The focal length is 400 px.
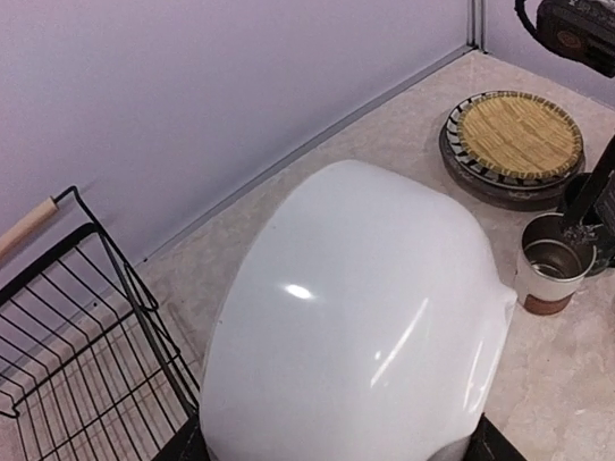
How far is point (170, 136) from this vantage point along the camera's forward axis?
494 millimetres

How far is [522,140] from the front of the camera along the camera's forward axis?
1.600ft

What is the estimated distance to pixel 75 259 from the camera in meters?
0.49

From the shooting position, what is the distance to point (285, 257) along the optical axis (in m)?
0.08

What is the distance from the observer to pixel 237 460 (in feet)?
0.25

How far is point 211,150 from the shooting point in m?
0.55

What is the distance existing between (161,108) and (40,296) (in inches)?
12.25

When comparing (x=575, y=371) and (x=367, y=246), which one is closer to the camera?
(x=367, y=246)

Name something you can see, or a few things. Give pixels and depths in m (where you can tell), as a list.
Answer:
- white bowl (355,332): 0.071 m
- yellowish woven-look plate (514,132): 0.499 m
- black wire dish rack (66,394)
- striped plate (454,159): 0.500 m

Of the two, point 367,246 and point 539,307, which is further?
point 539,307

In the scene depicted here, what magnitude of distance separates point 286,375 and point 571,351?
0.39 metres

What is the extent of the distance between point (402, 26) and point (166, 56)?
1.396 ft

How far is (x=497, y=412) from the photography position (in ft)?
1.04

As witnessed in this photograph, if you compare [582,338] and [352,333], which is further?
[582,338]

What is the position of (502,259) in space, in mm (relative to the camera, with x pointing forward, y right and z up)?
(418, 220, -33)

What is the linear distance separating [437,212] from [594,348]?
1.233 feet

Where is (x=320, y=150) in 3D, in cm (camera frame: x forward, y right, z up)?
(60.8, 2.0, 12.3)

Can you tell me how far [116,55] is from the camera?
38.9 cm
